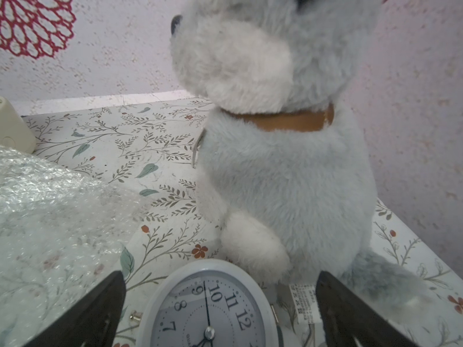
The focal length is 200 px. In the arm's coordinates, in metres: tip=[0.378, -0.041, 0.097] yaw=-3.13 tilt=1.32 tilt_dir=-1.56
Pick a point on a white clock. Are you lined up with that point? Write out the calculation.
White clock: at (210, 312)
Where the gripper would land if it went straight down: (222, 316)
Error right in the picture ~ -0.008 m
Error up in the picture ~ 0.002 m
Picture right, in the arm's axes = (cos(yaw), sin(yaw)) = (cos(-3.13), sin(-3.13)) = (-1.000, -0.012)
Picture up, in the arm's axes = (-sin(yaw), cos(yaw)) = (0.012, -1.000)
Move = error right * picture right + error up * picture up = -0.008 * (-1.000, -0.012) + 0.002 * (0.012, -1.000) = (0.008, -0.002) m
Target = tip + move = (0.378, -0.041) + (0.008, -0.002) = (0.386, -0.043) m
Distance to move = sqrt(0.008**2 + (-0.002)**2) = 0.008 m
Lined up (within 0.02 m)? 0.008 < 0.02, so yes
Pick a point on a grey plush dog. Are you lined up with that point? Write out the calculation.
Grey plush dog: at (277, 181)
Where the gripper would land if it went straight down: (222, 316)
Error right in the picture ~ 0.034 m
Error up in the picture ~ 0.050 m
Picture right, in the arm's axes = (cos(yaw), sin(yaw)) = (cos(-3.13), sin(-3.13)) = (-1.000, -0.012)
Picture up, in the arm's axes = (-sin(yaw), cos(yaw)) = (0.012, -1.000)
Move = error right * picture right + error up * picture up = 0.034 * (-1.000, -0.012) + 0.050 * (0.012, -1.000) = (-0.033, -0.050) m
Target = tip + move = (0.378, -0.041) + (-0.033, -0.050) = (0.345, -0.091) m
Distance to move = sqrt((-0.033)**2 + (-0.050)**2) = 0.060 m
Lined up (within 0.02 m)? 0.060 >= 0.02, so no
